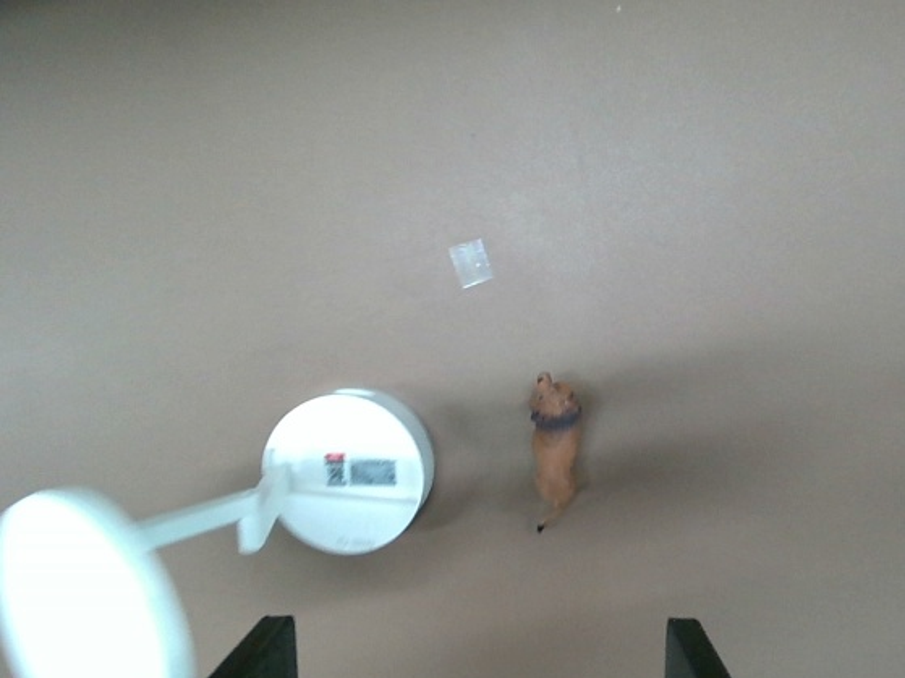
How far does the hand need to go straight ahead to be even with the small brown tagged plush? About 22.7 centimeters
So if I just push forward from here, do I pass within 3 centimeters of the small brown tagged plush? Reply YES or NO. NO
